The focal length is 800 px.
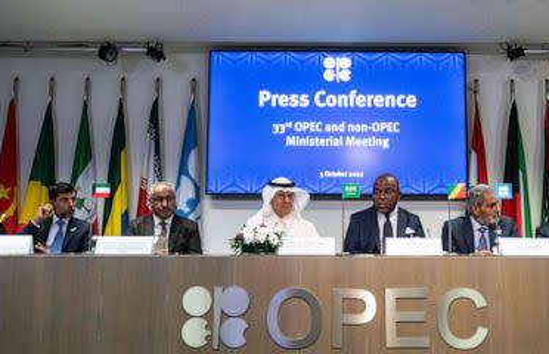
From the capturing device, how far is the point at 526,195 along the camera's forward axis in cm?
648

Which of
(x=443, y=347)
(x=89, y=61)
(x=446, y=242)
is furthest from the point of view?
(x=89, y=61)

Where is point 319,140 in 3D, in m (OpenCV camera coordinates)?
(0.38, -0.30, 6.64)

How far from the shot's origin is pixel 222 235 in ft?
22.2

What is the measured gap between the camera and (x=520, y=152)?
21.5ft

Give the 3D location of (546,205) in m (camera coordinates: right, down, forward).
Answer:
(2.27, 0.24, 6.49)

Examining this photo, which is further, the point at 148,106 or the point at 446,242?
the point at 148,106

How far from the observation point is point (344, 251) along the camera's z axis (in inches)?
200

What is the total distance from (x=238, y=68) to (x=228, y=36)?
0.98 feet

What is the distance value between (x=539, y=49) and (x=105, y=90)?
12.4ft

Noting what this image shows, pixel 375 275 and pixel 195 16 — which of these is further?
pixel 195 16

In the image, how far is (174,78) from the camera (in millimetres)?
7019

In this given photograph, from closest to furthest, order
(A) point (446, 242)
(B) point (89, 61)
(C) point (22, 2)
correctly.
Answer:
(A) point (446, 242) < (C) point (22, 2) < (B) point (89, 61)

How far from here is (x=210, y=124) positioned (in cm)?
672

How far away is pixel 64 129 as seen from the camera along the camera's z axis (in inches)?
277

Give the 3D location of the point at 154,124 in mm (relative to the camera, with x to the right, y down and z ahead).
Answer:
(-1016, -446, 6847)

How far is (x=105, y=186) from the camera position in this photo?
13.8 feet

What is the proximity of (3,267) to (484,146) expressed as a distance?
4385mm

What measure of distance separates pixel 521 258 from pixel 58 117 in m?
4.82

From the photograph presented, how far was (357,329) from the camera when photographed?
3.31 metres

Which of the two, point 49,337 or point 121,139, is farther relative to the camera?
point 121,139

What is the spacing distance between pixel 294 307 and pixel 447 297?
64cm

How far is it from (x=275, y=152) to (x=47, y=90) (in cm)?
209
